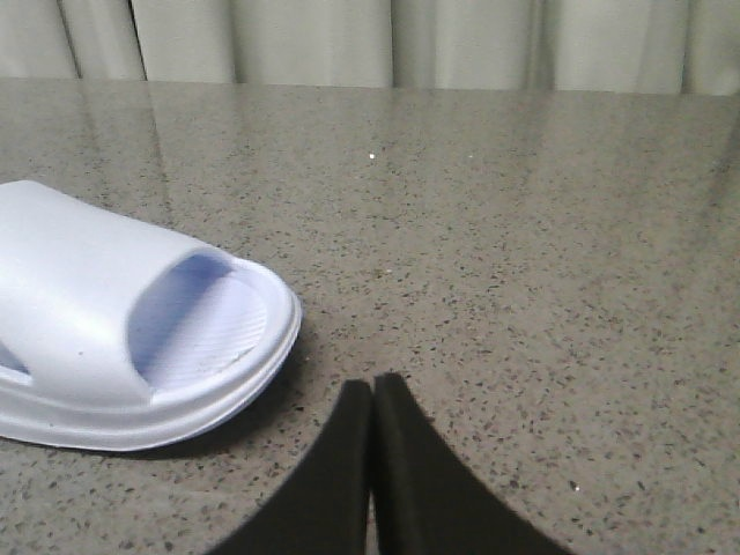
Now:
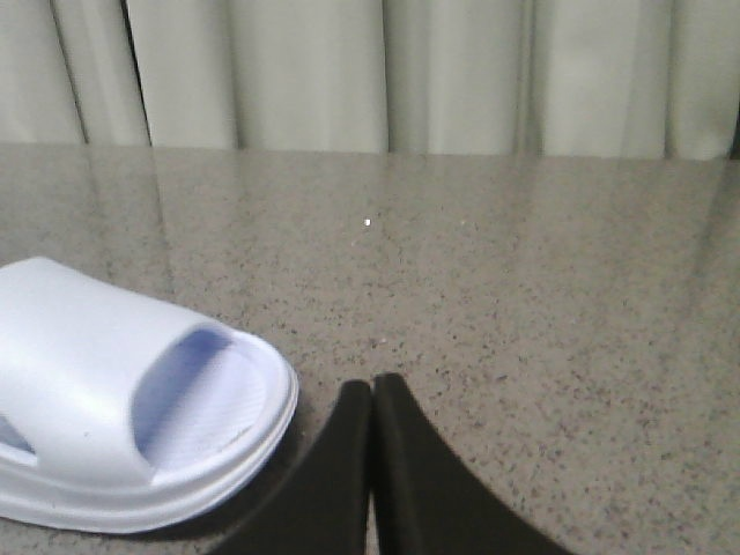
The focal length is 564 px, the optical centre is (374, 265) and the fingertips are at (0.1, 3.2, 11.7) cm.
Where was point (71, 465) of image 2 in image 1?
[67, 384]
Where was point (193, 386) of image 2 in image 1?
[193, 311]
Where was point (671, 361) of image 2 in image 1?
[686, 291]
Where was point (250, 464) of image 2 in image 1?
[251, 385]
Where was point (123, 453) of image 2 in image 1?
[119, 373]
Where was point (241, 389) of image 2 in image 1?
[242, 314]
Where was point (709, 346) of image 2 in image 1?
[725, 276]
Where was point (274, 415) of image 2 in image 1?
[276, 339]
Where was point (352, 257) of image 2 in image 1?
[356, 190]
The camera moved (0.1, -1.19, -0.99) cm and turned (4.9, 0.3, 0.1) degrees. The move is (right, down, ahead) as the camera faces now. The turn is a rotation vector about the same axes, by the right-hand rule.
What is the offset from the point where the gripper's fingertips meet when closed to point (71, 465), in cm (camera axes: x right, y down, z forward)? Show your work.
Same point in image 1: (67, 384)
Lens distortion: small
Corrected for the turn = (67, 384) rotated by (-4.9, -0.3, -0.1) degrees = (57, 436)
Parallax in y = 436 - 465 = -29 px
Pixels from centre = 436 - 265 = 171 px
Depth = (focal length * move down - pixels from centre * move ahead) / parallax = (564 * (-1.19) - 171 * (-0.99)) / (-29) = (-671.16 - (-169.29)) / (-29) = -501.87 / (-29) = 17.3 cm
Right of the camera ≈ -9.2 cm
Down from the camera ≈ 6.0 cm
From the fingertips = (right, down, depth) - fingertips = (-9.2, 6.0, 17.3) - (0.1, 3.2, 11.7) = (-9.3, 2.8, 5.6) cm
Would closing now pinch that exact spot? no
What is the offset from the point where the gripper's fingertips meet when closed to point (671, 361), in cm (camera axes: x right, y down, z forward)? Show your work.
Same point in image 1: (686, 291)
Lens distortion: small
Corrected for the turn = (686, 291) rotated by (-4.9, -0.3, -0.1) degrees = (685, 339)
Parallax in y = 339 - 361 = -22 px
Pixels from centre = 339 - 265 = 74 px
Depth = (focal length * move down - pixels from centre * move ahead) / parallax = (564 * (-1.19) - 74 * (-0.99)) / (-22) = (-671.16 - (-73.26)) / (-22) = -597.9 / (-22) = 27.2 cm
Right of the camera ≈ 14.1 cm
Down from the camera ≈ 4.6 cm
From the fingertips = (right, down, depth) - fingertips = (14.1, 4.6, 27.2) - (0.1, 3.2, 11.7) = (14.0, 1.4, 15.5) cm
Would closing now pinch that exact spot? no
